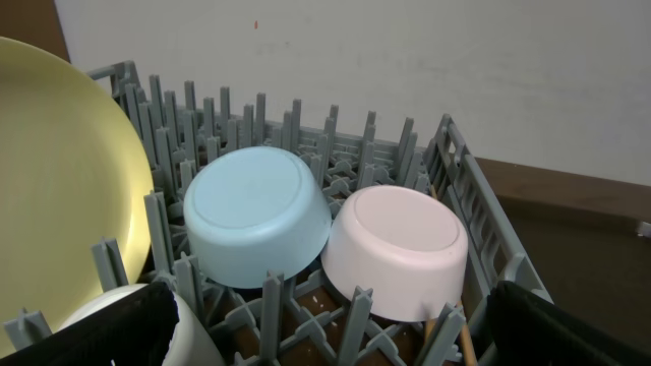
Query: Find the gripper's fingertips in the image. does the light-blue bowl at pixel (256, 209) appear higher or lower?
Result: In the image, the light-blue bowl at pixel (256, 209) appears higher than the gripper's fingertips.
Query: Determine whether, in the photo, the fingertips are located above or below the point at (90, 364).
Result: The fingertips appear above the point at (90, 364) in the photo.
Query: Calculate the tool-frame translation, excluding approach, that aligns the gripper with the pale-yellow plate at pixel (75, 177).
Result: The in-plane displacement from the gripper axis to the pale-yellow plate at pixel (75, 177) amounts to 0.177 m to the left and 0.025 m down.
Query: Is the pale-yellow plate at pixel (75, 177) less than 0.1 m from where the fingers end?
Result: Nope
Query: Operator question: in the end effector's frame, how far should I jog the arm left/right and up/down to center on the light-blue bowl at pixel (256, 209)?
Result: The alignment correction needed for the light-blue bowl at pixel (256, 209) in the gripper frame is 0.049 m to the left and 0.046 m down.
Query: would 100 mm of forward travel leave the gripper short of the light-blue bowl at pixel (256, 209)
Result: Yep
